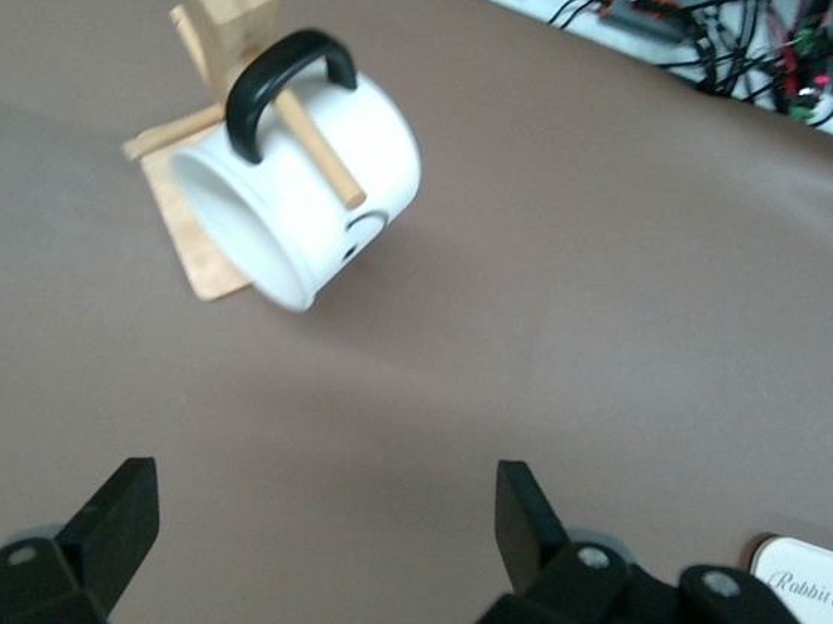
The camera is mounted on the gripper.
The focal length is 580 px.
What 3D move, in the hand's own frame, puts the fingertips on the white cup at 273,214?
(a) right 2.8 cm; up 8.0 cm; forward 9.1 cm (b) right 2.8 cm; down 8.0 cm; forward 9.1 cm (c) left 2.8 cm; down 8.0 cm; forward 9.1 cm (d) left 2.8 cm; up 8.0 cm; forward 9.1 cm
(d)
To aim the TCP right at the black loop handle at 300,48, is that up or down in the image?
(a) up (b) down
(a)
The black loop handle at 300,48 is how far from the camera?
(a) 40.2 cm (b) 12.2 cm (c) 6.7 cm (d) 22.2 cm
(d)
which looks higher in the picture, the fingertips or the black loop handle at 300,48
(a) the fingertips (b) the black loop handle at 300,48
(b)
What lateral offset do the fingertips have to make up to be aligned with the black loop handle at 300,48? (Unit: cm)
left 1.4 cm
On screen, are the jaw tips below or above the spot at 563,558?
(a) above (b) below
(a)
